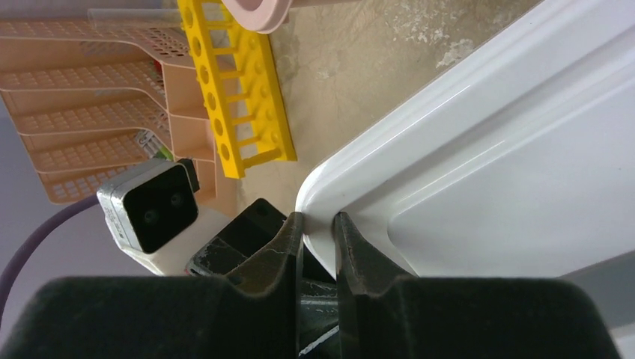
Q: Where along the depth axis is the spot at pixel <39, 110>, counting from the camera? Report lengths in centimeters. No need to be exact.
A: ~59 centimeters
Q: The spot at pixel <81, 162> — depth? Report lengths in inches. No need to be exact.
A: ~26 inches
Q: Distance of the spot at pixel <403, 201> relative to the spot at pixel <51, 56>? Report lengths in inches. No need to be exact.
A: ~27 inches
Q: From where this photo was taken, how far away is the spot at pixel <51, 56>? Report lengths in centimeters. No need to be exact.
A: ~56 centimeters
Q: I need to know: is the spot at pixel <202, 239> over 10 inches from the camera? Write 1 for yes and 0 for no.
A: 0
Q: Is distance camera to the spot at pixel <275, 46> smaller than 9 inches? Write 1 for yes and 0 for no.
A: 0
